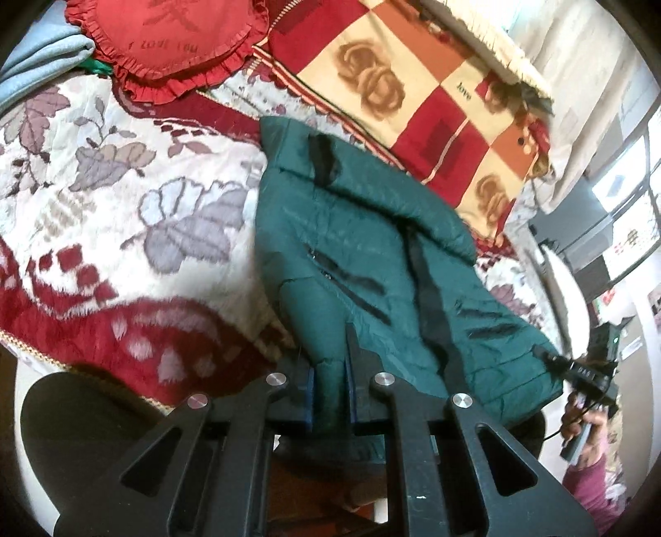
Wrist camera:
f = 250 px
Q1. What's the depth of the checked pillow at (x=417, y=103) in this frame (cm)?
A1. 50.6

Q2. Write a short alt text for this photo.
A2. A wide-angle view from above a black gripper reaching toward a padded garment on a bed with a floral cover and cushions.

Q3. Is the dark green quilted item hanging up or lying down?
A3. It is lying down, partly draped over the edge of the bed.

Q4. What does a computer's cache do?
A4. It keeps recently or often used data close at hand so it can be reached faster.

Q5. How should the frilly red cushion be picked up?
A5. Grip its padded middle, not the ruffled trim.

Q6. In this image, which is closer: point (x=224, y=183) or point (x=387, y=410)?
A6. point (x=387, y=410)

